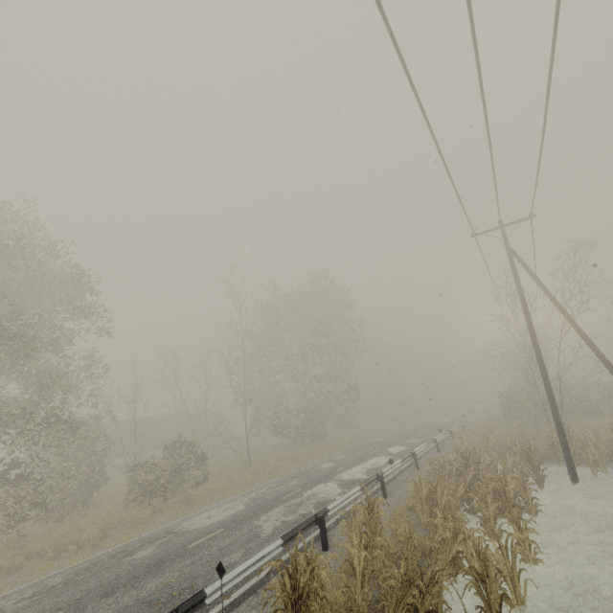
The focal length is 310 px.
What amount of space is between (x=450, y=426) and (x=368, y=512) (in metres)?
28.4

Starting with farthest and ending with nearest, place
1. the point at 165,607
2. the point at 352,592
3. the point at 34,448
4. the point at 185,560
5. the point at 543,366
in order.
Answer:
the point at 34,448
the point at 543,366
the point at 185,560
the point at 165,607
the point at 352,592

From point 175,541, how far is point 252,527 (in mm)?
2749

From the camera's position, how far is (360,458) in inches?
850

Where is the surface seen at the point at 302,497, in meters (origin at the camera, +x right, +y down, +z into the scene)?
(-0.20, 8.92, 14.31)

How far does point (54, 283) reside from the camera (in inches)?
603

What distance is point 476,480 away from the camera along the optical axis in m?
12.5

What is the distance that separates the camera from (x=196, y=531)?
11.9 metres

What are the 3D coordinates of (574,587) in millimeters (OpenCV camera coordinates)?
(6295, 6610, 7207)

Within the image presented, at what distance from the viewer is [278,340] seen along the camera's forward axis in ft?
102

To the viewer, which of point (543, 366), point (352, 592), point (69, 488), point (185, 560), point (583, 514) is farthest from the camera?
point (69, 488)

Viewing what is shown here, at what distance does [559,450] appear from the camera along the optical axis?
17.0 metres

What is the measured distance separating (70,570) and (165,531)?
3.19 m

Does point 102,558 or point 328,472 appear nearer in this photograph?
point 102,558

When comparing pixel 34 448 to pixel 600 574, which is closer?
pixel 600 574

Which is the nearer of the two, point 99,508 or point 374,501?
point 374,501

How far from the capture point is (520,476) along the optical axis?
490 inches

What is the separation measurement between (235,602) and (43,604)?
532cm

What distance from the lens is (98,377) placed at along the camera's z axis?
63.7 feet

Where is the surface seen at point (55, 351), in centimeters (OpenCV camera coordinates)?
(-1193, 216, 1455)

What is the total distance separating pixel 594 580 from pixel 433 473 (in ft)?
21.8
